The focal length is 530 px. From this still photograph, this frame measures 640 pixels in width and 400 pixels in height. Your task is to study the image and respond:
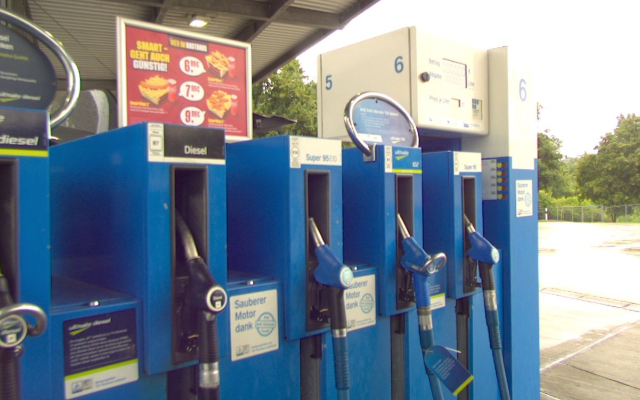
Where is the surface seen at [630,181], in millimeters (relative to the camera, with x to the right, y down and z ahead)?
(29198, -1683, 51554)

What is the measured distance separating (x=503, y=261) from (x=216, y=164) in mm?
12900

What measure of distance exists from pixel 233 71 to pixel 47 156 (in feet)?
2.03

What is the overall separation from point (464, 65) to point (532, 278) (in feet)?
30.8

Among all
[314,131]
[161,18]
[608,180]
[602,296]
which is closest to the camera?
[161,18]

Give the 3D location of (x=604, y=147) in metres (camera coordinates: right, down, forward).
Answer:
(27.45, -4.92, 52.75)

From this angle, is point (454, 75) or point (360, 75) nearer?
point (454, 75)

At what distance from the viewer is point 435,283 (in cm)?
967

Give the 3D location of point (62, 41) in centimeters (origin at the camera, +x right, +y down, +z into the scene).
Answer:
(-51, -30, 103)

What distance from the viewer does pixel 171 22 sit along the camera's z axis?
153cm

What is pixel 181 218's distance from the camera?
5.94ft

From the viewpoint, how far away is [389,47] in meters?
2.08

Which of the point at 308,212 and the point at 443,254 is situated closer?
the point at 308,212

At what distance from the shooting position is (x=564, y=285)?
941 centimetres

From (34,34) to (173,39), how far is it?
15.2 inches

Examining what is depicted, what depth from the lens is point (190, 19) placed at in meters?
1.31

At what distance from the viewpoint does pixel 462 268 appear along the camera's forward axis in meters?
11.5

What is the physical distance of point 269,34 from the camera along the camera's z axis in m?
1.48

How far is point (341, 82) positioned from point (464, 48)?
589 mm

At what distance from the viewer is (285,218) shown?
2.14 meters

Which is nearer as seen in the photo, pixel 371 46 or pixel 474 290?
pixel 371 46

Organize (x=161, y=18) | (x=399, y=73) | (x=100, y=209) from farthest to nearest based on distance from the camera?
(x=100, y=209) → (x=399, y=73) → (x=161, y=18)

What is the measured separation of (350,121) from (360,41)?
46 centimetres
